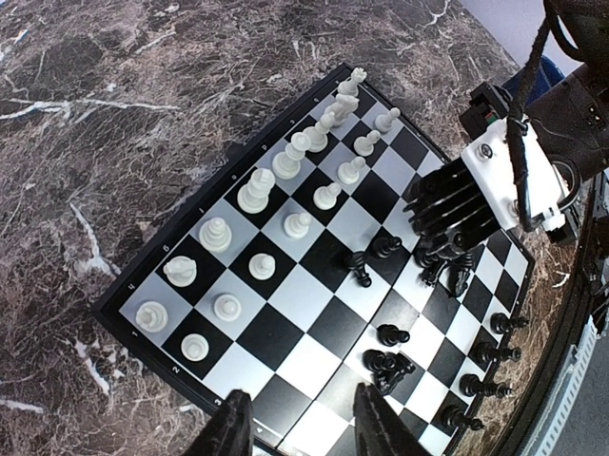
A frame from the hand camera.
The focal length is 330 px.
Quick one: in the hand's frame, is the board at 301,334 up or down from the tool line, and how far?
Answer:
down 53 mm
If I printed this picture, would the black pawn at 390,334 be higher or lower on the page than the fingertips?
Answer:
higher
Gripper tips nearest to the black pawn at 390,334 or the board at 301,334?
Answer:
board
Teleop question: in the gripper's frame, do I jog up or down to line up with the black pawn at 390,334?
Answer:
down
